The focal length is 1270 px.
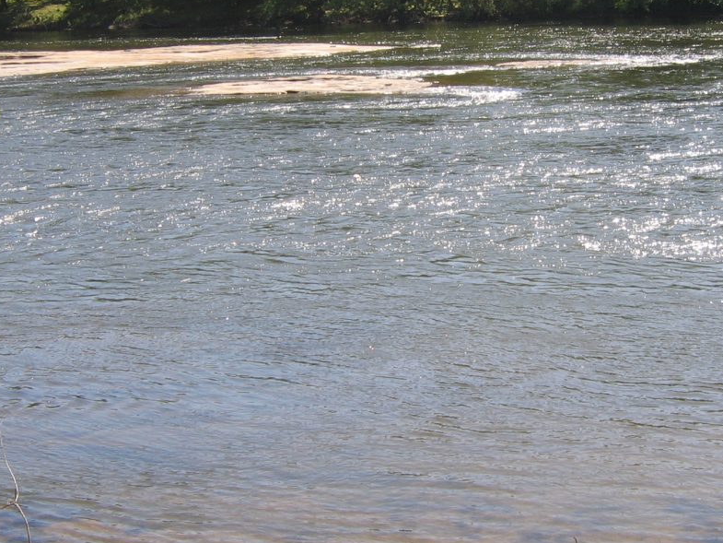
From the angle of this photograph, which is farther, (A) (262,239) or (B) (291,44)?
(B) (291,44)

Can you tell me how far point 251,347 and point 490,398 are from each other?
354 cm

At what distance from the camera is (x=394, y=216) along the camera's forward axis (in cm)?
2234

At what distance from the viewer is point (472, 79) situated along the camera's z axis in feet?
136

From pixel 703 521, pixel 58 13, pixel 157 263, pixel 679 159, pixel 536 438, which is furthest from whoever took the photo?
pixel 58 13

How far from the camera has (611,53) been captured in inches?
1906

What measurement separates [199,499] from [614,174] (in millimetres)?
15510

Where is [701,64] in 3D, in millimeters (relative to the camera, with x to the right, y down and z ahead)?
(11641, -7093, 42675)

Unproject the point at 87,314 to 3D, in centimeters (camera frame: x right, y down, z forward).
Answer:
(-363, 57, 1731)

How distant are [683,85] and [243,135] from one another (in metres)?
13.9

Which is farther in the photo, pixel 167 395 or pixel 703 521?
pixel 167 395

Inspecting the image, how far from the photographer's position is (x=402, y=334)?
1585cm

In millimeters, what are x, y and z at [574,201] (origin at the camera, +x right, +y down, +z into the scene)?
(3818, -1254, 22615)

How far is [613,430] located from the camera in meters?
12.2

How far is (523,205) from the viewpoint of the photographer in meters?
22.7

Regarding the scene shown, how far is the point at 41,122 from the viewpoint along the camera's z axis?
35.0 metres

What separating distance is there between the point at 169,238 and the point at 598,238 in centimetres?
712

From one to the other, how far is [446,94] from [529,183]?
13829mm

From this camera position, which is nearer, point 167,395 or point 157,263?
point 167,395

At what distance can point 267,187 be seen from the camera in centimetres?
2510

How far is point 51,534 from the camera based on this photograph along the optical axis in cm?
1029

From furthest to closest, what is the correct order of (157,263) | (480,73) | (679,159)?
(480,73) → (679,159) → (157,263)

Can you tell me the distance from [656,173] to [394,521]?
15.7m
